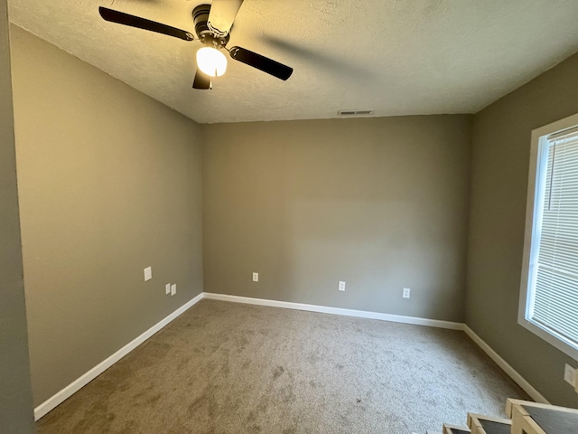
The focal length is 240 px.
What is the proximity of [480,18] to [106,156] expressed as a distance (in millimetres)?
2724

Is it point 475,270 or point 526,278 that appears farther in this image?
point 475,270

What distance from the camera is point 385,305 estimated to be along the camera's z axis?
119 inches

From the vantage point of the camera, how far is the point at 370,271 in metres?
3.03

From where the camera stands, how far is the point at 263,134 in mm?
3186

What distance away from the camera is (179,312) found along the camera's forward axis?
3.01m

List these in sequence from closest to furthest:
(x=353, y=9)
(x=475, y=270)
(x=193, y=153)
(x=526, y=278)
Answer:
(x=353, y=9)
(x=526, y=278)
(x=475, y=270)
(x=193, y=153)

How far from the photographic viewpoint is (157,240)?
2629 millimetres

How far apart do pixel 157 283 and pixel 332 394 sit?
6.68 ft

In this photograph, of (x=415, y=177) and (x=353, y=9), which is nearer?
(x=353, y=9)

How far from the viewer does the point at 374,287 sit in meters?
3.03

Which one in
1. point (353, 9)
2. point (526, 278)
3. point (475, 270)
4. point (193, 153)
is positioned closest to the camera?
point (353, 9)

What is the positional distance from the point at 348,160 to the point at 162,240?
92.9 inches

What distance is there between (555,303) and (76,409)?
11.3 feet

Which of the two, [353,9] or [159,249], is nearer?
[353,9]

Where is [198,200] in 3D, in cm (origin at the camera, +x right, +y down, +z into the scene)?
(-124, -23, 334)

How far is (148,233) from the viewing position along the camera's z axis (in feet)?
8.20

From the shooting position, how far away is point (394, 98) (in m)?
2.37

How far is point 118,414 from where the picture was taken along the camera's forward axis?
1647mm

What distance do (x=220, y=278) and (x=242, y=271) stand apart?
0.35 m

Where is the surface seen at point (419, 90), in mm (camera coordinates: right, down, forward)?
(1182, -1141, 2205)

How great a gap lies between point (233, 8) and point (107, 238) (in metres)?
1.96

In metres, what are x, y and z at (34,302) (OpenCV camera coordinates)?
(-1.65, 0.55, 1.58)
